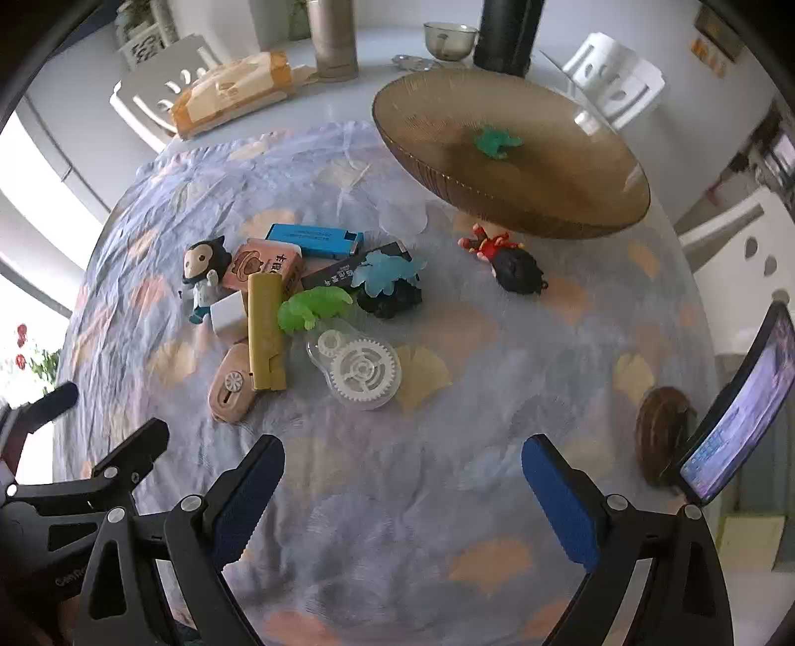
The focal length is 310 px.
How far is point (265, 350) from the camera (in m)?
0.184
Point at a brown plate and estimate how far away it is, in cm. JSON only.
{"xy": [575, 180], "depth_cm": 25.3}
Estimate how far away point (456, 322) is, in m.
0.213
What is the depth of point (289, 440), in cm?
18.7
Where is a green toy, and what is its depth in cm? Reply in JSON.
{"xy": [302, 310], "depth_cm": 18.2}
